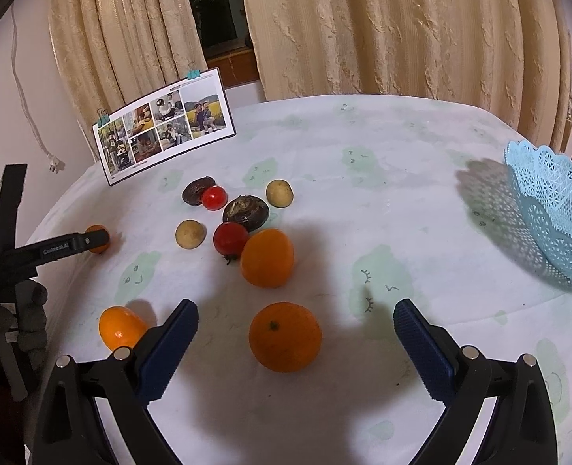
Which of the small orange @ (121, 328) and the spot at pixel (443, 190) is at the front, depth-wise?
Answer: The small orange @ (121, 328).
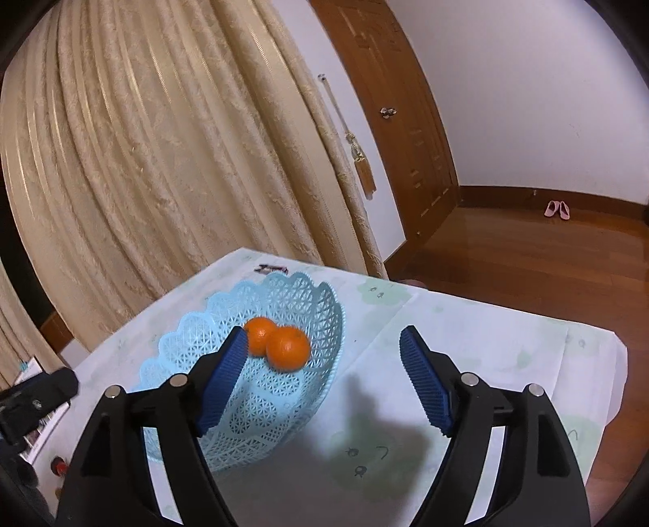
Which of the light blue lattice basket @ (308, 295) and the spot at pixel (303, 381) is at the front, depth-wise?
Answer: The spot at pixel (303, 381).
